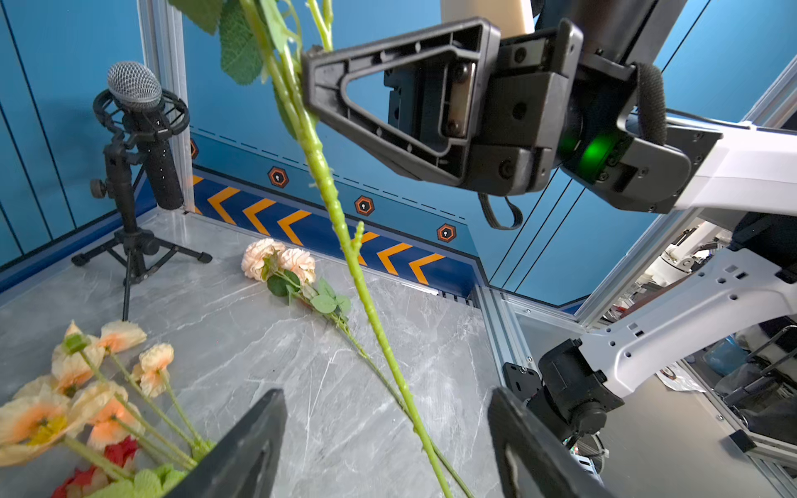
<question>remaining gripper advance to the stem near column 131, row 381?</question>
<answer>around 15.4 cm</answer>
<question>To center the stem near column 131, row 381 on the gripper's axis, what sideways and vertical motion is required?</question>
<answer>left by 29.4 cm, down by 18.5 cm</answer>
